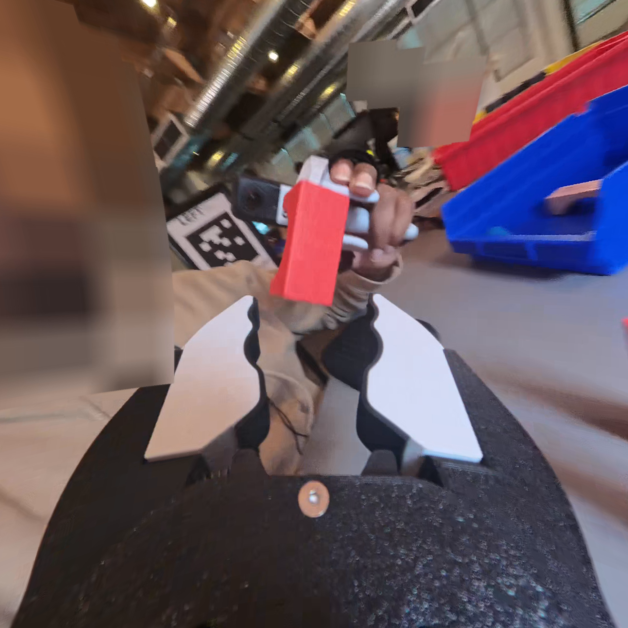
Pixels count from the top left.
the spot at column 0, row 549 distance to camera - 18.6 cm
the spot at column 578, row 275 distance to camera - 28.2 cm
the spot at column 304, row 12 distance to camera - 296.0 cm
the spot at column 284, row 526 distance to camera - 4.6 cm
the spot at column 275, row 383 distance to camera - 34.3 cm
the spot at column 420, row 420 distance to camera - 6.8 cm
